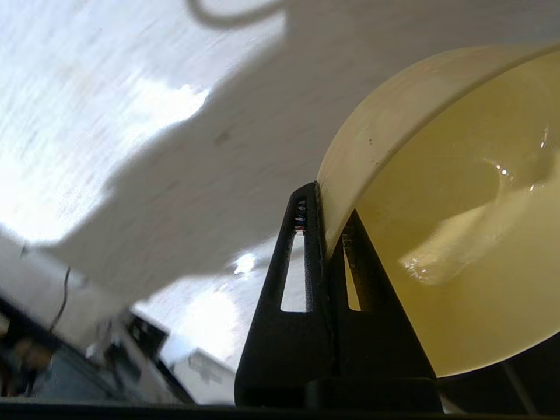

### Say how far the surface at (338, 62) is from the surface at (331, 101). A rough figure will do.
2 centimetres or so.

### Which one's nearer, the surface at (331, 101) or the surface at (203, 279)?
The surface at (331, 101), it seems.

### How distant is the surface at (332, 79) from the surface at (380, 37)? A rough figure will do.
Roughly 3 centimetres in a straight line.

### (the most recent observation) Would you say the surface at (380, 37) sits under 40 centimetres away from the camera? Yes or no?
Yes.

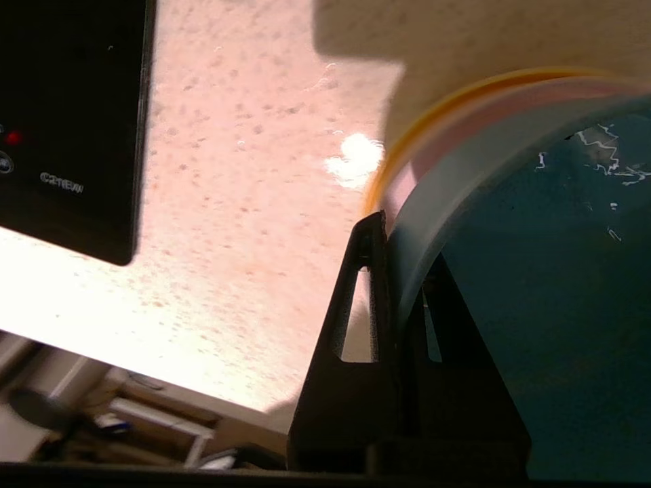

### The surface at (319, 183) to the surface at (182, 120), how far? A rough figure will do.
I get 7 centimetres.

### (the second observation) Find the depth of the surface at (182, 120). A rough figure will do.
Estimated at 21 centimetres.

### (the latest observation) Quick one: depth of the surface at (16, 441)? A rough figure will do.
Estimated at 139 centimetres.

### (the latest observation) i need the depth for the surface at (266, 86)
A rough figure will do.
20 centimetres or so.

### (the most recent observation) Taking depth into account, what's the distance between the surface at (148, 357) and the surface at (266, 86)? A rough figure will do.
That's roughly 21 centimetres.

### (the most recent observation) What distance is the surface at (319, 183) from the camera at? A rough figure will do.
22 centimetres.

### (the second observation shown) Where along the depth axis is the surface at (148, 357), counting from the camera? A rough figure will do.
Looks like 31 centimetres.

